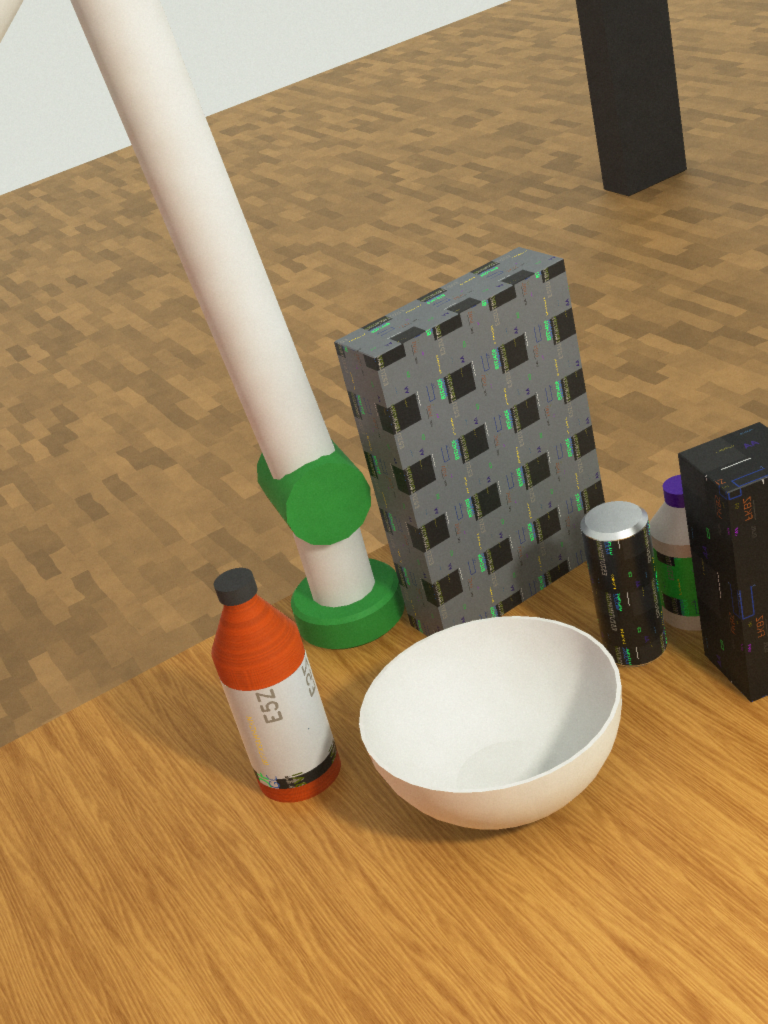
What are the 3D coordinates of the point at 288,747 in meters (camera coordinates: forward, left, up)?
(1.063, 0.073, -0.181)

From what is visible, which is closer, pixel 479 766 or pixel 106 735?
pixel 479 766

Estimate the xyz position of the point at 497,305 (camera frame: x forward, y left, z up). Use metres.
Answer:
(1.118, -0.092, 0.167)

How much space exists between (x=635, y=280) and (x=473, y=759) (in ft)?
7.91

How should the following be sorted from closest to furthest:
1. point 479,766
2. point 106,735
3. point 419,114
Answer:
point 479,766, point 106,735, point 419,114

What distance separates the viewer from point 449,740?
1.09 meters

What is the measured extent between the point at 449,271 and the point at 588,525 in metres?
2.61

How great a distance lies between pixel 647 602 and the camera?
110.2 cm

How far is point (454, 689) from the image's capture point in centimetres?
110.7

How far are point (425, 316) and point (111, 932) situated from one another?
1.734 ft

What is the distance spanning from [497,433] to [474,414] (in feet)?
0.11

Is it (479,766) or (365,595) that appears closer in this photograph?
(479,766)

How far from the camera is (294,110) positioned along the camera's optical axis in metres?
5.33

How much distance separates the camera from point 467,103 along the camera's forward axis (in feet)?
16.02

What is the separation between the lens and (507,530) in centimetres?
120.5

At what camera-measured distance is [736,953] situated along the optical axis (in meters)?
0.88

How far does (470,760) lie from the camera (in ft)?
3.55
